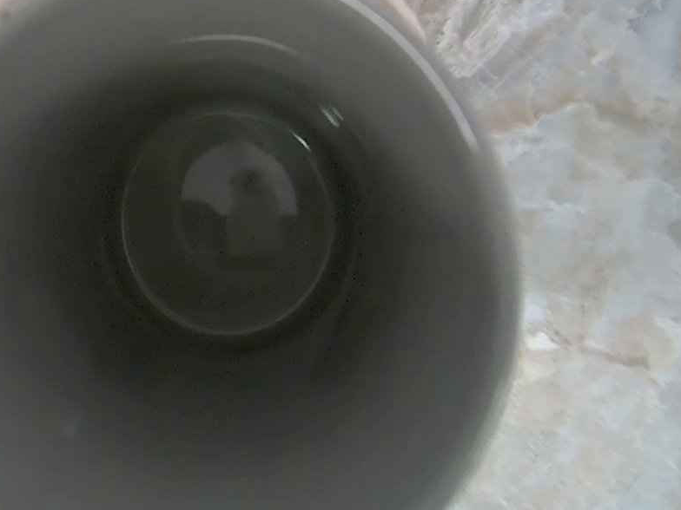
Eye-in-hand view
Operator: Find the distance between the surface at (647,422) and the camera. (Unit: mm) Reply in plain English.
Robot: Somewhere near 207 mm.
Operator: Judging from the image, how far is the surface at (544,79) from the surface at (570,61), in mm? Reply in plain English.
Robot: Roughly 8 mm in a straight line.
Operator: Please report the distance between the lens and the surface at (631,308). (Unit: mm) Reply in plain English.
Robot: It's about 202 mm away.
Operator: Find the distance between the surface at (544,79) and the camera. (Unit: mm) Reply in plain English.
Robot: The camera is 191 mm from the surface at (544,79).
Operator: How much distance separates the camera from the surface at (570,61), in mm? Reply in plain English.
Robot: I'd say 191 mm.
